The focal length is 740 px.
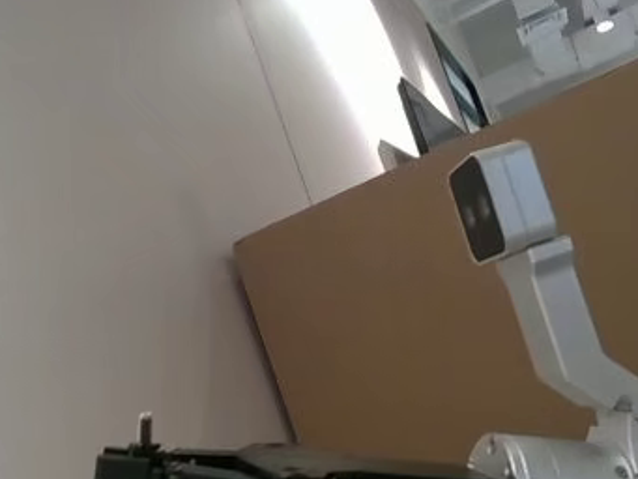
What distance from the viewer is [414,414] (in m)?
0.936

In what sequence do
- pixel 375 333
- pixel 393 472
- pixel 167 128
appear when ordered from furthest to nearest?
pixel 167 128
pixel 375 333
pixel 393 472

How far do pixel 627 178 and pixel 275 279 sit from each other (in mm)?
471

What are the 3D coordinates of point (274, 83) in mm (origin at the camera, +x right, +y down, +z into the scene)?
(-87, -304, 1462)

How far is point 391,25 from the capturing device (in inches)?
104.58

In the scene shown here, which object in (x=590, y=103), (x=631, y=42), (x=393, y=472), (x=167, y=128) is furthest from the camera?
(x=631, y=42)

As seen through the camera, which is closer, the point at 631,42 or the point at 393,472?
the point at 393,472

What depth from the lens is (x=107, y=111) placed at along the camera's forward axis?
92.3 centimetres

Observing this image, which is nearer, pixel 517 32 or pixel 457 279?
pixel 457 279

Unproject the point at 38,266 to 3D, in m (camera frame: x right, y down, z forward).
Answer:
(-0.273, 0.027, 0.723)

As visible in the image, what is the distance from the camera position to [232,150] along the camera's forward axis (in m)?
1.195

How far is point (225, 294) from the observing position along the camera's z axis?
1.016 metres

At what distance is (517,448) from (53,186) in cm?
63.3

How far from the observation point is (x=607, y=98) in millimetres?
855

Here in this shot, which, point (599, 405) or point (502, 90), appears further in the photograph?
point (502, 90)

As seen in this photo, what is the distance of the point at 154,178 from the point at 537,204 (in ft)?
2.417

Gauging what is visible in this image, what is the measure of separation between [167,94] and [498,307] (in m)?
0.554

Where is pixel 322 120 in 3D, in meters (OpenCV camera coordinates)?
(0.009, -0.260, 1.642)

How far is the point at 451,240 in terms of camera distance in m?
0.925

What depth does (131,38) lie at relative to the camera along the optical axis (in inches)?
40.90

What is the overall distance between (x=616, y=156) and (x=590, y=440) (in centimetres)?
61.7

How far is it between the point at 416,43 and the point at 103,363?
249.6 centimetres

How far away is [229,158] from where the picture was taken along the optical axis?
3.841ft
